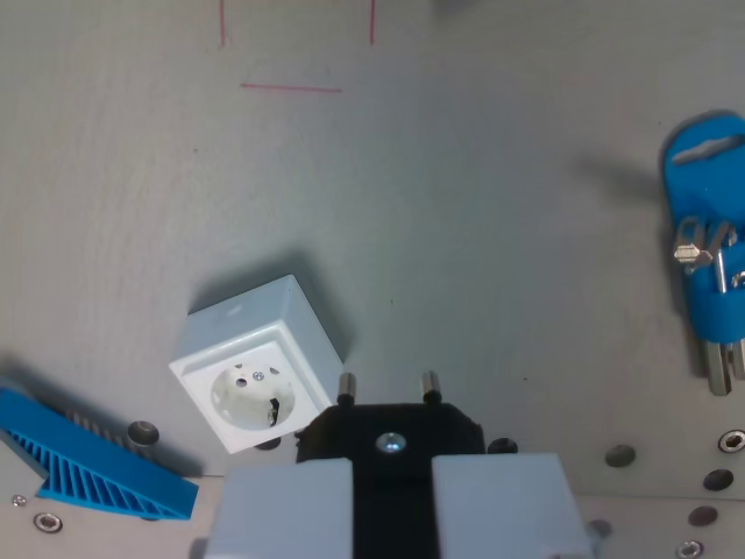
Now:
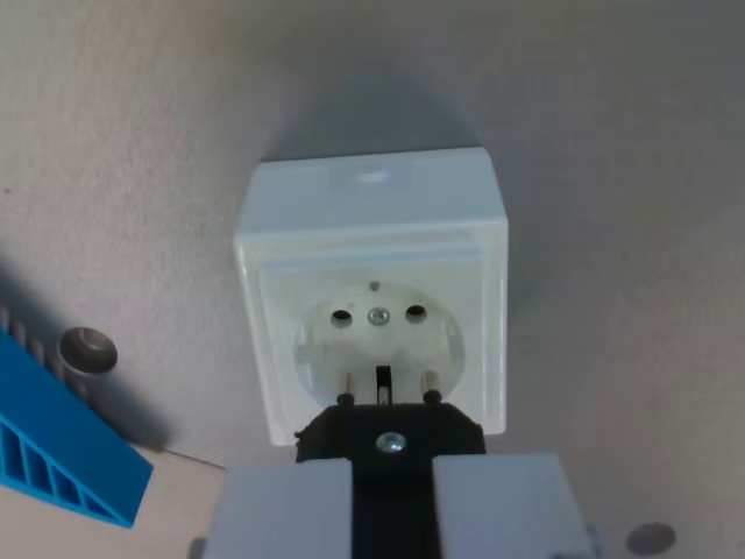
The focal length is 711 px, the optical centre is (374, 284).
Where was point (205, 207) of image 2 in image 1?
[170, 344]
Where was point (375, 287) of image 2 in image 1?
[239, 366]
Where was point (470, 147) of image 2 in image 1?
[284, 276]
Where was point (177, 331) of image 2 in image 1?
[182, 409]
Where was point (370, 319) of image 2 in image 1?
[255, 378]
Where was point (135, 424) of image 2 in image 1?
[182, 465]
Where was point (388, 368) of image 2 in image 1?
[275, 399]
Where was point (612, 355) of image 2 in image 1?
[414, 353]
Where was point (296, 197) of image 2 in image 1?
[198, 332]
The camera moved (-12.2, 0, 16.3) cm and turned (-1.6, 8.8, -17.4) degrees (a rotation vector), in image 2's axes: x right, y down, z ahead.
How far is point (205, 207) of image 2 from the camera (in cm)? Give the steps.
Same point in image 1: (170, 344)
Lens distortion: small
Without the rotation = (170, 344) rotated by (1.6, -8.8, 17.4) degrees = (41, 243)
Disparity in x = 41 - 205 = -164 px
Pixels from centre = 41 - 374 = -333 px
Depth = (focal length * move right - pixels from centre * move ahead) / disparity = (711 * (-12.2) - (-333) * 16.3) / (-164) = (-8674.2 - (-5427.9)) / (-164) = -3246.3 / (-164) = 19.8 cm
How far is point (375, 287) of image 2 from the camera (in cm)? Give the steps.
Same point in image 1: (239, 366)
Lens distortion: small
Without the rotation = (239, 366) rotated by (1.6, -8.8, 17.4) degrees = (107, 287)
Disparity in x = 107 - 375 = -268 px
Pixels from centre = 107 - 374 = -267 px
Depth = (focal length * move right - pixels from centre * move ahead) / disparity = (711 * (-12.2) - (-267) * 16.3) / (-268) = (-8674.2 - (-4352.1)) / (-268) = -4322.1 / (-268) = 16.1 cm
